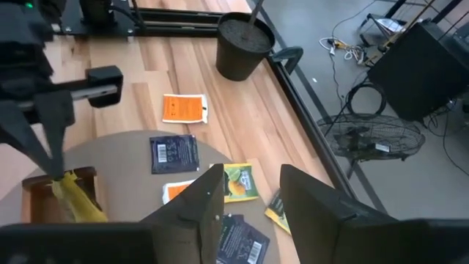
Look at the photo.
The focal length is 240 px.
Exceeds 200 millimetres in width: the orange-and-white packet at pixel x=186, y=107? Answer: no
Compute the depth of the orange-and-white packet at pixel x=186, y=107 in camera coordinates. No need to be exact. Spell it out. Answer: four hundred forty-two millimetres
